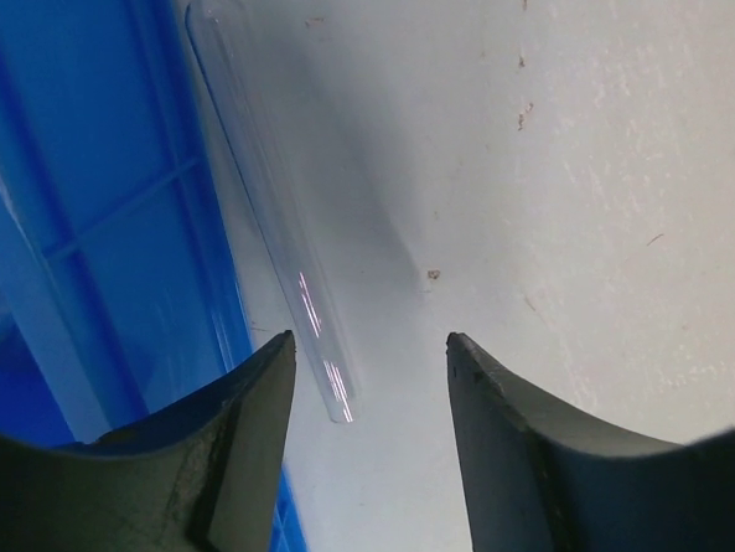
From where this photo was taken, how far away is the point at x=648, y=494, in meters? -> 0.044
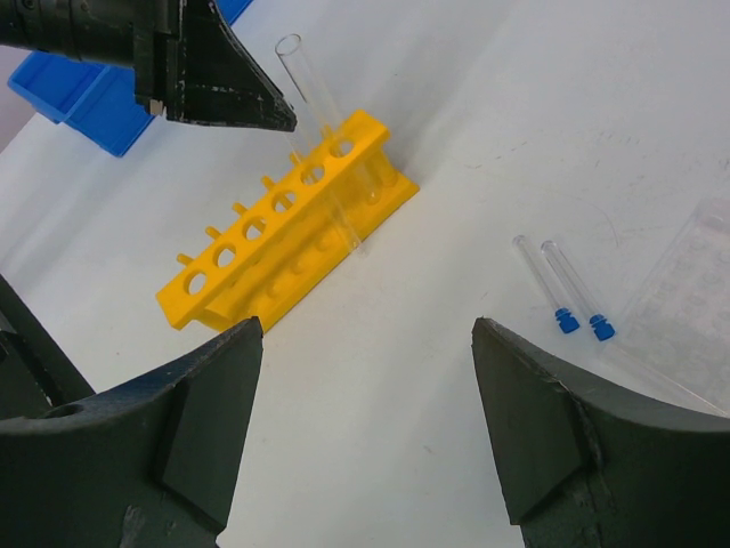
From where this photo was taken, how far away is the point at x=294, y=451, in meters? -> 0.369
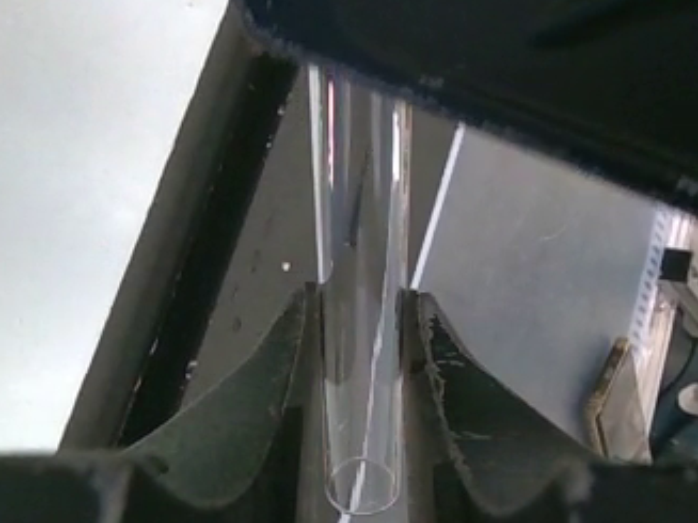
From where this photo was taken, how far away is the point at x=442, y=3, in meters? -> 0.081
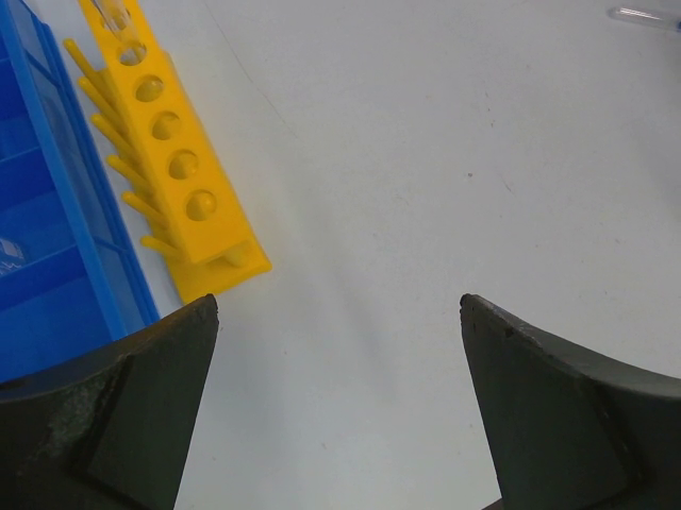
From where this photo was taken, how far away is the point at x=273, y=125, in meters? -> 0.380
